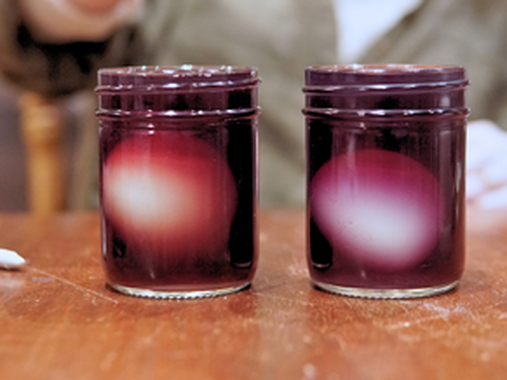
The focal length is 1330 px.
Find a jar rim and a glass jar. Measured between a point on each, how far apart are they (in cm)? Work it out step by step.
Jar rim: pixel (384, 75), depth ≈ 54.3 cm
Glass jar: pixel (385, 178), depth ≈ 54.7 cm
Gap in the image plane ≈ 4.2 cm
Depth gap = 54.7 − 54.3 = 0.4 cm
Straight-line distance = √(gap in the image plane² + depth gap²) = √(4.2² + 0.4²) = 4.2 cm
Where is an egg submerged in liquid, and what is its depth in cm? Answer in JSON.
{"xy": [169, 194], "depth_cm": 54.9}
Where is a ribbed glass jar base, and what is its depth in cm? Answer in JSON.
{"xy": [178, 293], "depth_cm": 55.1}
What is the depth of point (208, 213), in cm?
55.2
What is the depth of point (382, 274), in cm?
54.9
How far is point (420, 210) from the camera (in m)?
0.550
